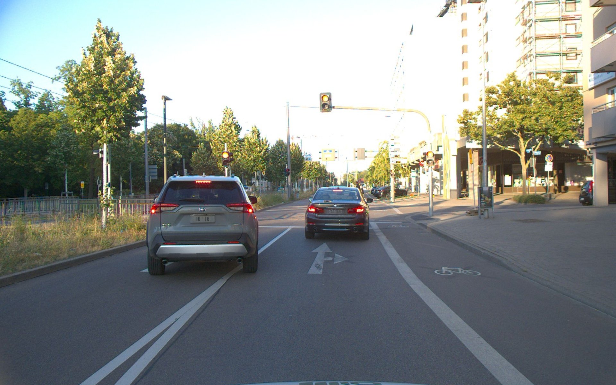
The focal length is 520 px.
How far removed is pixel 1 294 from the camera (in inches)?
281

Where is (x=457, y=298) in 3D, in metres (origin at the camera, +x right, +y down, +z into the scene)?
(1.95, 1.41, 6.99)

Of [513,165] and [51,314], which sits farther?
[513,165]

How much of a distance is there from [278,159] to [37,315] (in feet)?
183

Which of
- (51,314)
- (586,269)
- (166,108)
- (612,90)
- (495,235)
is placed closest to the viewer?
(51,314)

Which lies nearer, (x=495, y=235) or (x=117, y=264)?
(x=117, y=264)

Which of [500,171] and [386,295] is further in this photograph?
[500,171]

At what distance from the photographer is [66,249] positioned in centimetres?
1086

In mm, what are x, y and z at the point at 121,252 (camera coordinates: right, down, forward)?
(-4221, 1330, 11387)

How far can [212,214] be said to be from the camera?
26.5ft

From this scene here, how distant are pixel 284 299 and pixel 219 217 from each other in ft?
6.11

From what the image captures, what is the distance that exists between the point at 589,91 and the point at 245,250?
80.9 ft

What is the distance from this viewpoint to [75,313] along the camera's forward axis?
20.3 feet

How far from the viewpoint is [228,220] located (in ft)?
26.6

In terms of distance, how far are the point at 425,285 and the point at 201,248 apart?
3.48 m

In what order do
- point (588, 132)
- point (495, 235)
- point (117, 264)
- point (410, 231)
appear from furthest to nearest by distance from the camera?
point (588, 132) > point (410, 231) > point (495, 235) > point (117, 264)

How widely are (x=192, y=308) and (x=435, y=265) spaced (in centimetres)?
517

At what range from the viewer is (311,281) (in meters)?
8.18

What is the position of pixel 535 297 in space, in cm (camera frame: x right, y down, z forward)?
(304, 141, 708)

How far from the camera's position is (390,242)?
45.0ft

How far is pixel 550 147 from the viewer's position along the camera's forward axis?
46920mm

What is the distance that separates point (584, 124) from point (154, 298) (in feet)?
86.8

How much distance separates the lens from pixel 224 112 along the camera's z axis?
119ft
